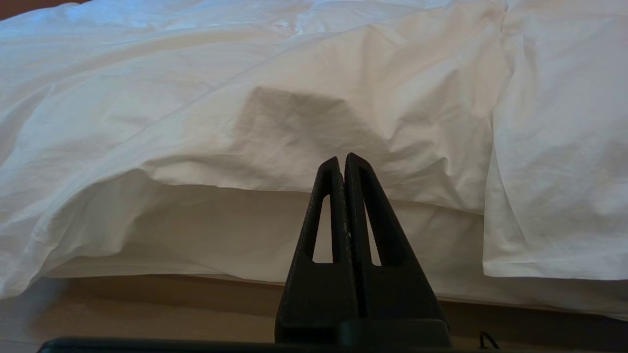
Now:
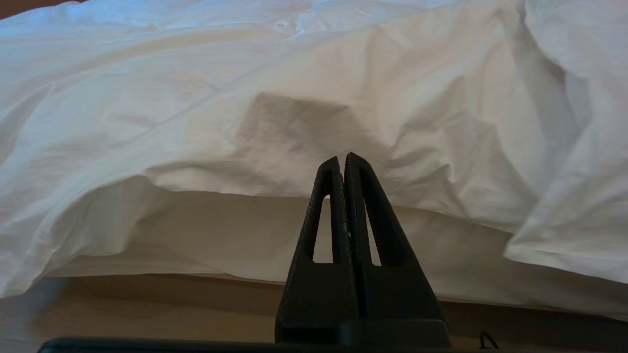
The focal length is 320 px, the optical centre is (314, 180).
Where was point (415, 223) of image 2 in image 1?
[413, 218]
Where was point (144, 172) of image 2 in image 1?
[142, 166]
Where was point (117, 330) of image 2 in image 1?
[116, 334]
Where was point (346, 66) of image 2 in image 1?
[342, 62]
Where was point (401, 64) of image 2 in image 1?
[396, 60]
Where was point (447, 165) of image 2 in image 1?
[444, 159]
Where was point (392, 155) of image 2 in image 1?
[389, 148]
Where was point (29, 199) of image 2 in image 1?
[28, 199]
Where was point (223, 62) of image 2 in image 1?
[220, 62]
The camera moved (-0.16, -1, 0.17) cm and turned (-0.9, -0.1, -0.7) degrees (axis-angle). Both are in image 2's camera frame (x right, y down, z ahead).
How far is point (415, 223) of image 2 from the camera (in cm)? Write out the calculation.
Same point in image 1: (413, 218)
Lens distortion: small
With the camera's turn undone = (413, 218) rotated by (0.9, 0.1, 0.7) degrees = (413, 214)
Disparity in y = 214 - 223 = -9 px, too small to triangulate
Estimated depth ≈ 37.2 cm
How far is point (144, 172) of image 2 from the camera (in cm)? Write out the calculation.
Same point in image 1: (142, 166)
Lens distortion: small
With the camera's turn undone = (142, 166) rotated by (0.9, 0.1, 0.7) degrees = (143, 159)
Disparity in y = 159 - 172 = -13 px
Pixels from centre = 159 - 180 = -21 px
Depth = (focal length * move down - pixels from centre * move ahead) / disparity = (320 * (-1) - (-21) * 0.17) / (-13) = (-320 - (-3.57)) / (-13) = -316.43 / (-13) = 24.3 cm
